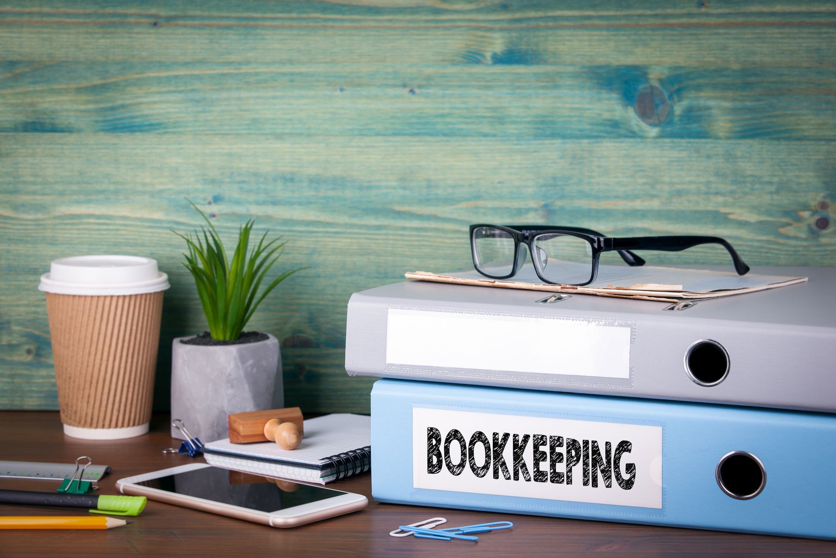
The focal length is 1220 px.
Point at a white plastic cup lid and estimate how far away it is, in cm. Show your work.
Pixel: (103, 276)
Endpoints: (41, 276), (166, 276)
Apparent size = 166 - 41 = 125 px
Real size ≈ 8.8 cm
Distance = focal length × real size / apparent size = 1220 × 8.8 / 125 = 85.9 cm
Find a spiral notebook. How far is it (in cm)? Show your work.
Pixel: (310, 457)
Endpoints: (208, 463), (370, 443)
Apparent size = √((370 - 208)² + (463 - 443)²) = 163 px
Real size ≈ 10.1 cm
Distance = focal length × real size / apparent size = 1220 × 10.1 / 163 = 75.6 cm
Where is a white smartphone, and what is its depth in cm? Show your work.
Pixel: (241, 494)
Endpoints: (116, 481), (365, 506)
Apparent size = √((365 - 116)² + (506 - 481)²) = 250 px
Real size ≈ 14.3 cm
Distance = focal length × real size / apparent size = 1220 × 14.3 / 250 = 69.8 cm
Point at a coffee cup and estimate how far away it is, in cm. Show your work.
Pixel: (105, 342)
Endpoints: (104, 255), (105, 437)
Apparent size = √((105 - 104)² + (437 - 255)²) = 182 px
Real size ≈ 12.9 cm
Distance = focal length × real size / apparent size = 1220 × 12.9 / 182 = 86.5 cm
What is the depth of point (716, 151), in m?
0.91
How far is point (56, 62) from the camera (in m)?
0.95
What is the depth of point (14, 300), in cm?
95.8
